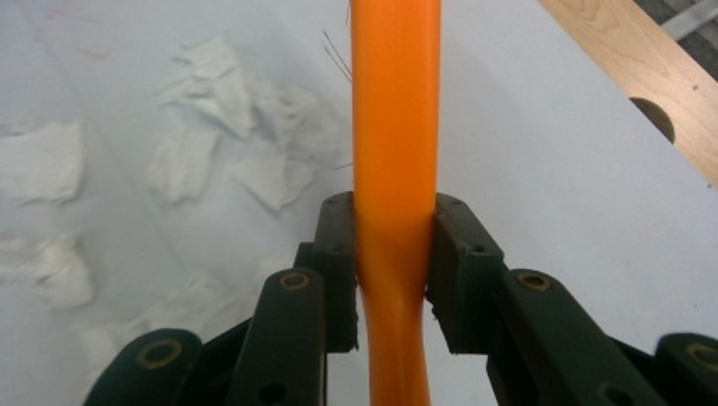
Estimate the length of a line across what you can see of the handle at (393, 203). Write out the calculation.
Physical span ≈ 2.0 cm
Edge pixels: (354, 203), (434, 203)
Span in the image = 434 - 354 = 80 px
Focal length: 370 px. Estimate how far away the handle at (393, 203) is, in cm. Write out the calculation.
Distance from the camera = focal length * physical span / span in the image = 370 * 2.0 / 80 = 9.2 cm
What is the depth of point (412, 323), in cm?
9.7
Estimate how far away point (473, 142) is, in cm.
23.2
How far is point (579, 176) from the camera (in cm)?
23.4
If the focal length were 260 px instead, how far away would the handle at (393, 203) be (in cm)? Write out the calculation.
Distance from the camera = focal length * physical span / span in the image = 260 * 2.0 / 80 = 6.5 cm
